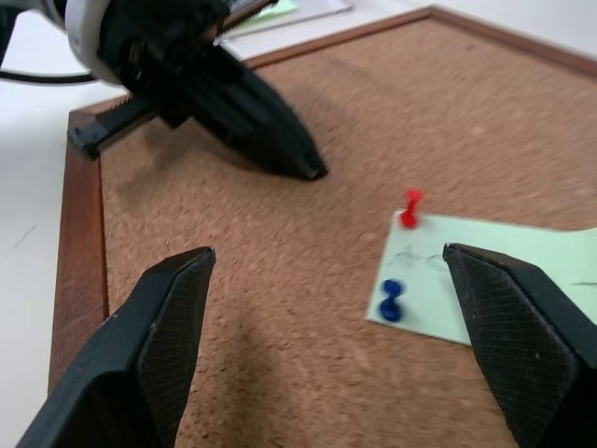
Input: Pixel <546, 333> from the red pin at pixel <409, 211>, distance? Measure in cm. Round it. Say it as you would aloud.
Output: Eight centimetres.
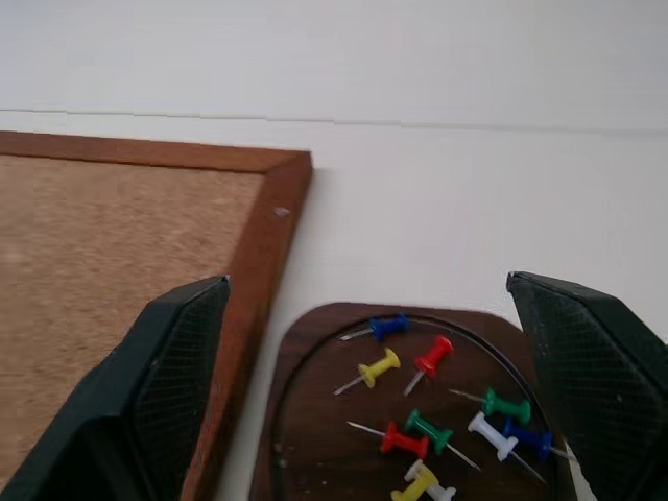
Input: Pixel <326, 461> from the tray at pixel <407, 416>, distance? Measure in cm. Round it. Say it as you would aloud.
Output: Three centimetres.
